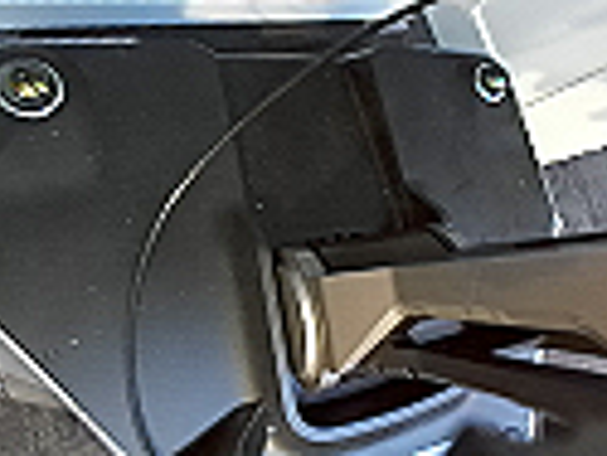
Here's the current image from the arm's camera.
(1) From this vantage point, how far off is pixel (109,94)?
A) 43.1 centimeters
B) 22.4 centimeters
Solution: A
(2) How far away does pixel (502,191) sit from the point where this was shot?
A) 34.1 centimeters
B) 95.8 centimeters
C) 57.2 centimeters
Solution: C
(3) Please tell me the depth of pixel (347,138) as seen from the camera.
A) 55.1 centimeters
B) 37.9 centimeters
Solution: A
(4) How far is pixel (196,342) from me, looking through this camera?
A) 128.5 centimeters
B) 40.0 centimeters
C) 87.1 centimeters
D) 59.0 centimeters
Solution: B
(5) At what distance from the camera does pixel (473,264) appear?
A) 34.4 centimeters
B) 20.2 centimeters
C) 99.4 centimeters
D) 58.5 centimeters
Solution: B
(6) Estimate the distance between the camera and pixel (235,308).
A) 19.8 centimeters
B) 87.7 centimeters
C) 41.7 centimeters
D) 184.6 centimeters
Solution: C
(7) Find the distance between pixel (240,230) and the camera.
A) 197.2 centimeters
B) 92.9 centimeters
C) 43.7 centimeters
Solution: C
(8) Estimate the distance that separates pixel (240,230) and pixel (347,138).
A) 20.1 centimeters
B) 29.4 centimeters
C) 13.7 centimeters
D) 43.0 centimeters
Solution: A
